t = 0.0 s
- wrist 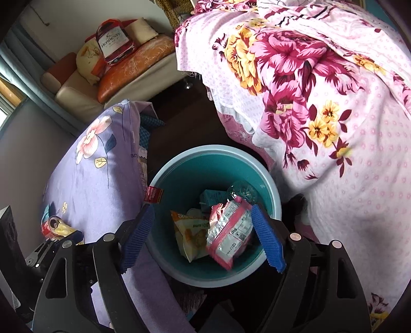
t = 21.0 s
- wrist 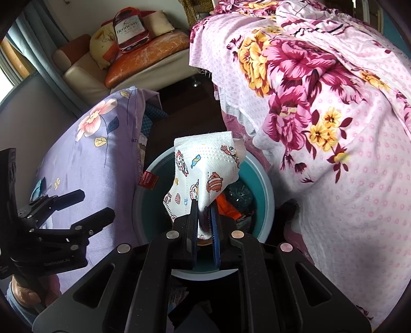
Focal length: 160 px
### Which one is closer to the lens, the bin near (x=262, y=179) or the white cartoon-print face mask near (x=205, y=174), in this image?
white cartoon-print face mask

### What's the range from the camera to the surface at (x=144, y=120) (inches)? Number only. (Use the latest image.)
18.1

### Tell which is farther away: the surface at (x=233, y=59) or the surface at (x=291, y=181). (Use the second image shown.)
surface at (x=233, y=59)

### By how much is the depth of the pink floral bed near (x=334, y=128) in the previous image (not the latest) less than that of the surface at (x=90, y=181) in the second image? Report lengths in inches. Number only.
5.1

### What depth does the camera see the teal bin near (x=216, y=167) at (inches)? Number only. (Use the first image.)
12.6

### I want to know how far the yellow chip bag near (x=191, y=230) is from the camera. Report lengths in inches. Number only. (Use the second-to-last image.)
11.4

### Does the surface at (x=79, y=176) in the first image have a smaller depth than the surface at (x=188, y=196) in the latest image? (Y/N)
N

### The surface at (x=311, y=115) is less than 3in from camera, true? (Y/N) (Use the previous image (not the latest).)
N

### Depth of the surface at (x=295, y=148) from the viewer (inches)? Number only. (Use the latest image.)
7.3

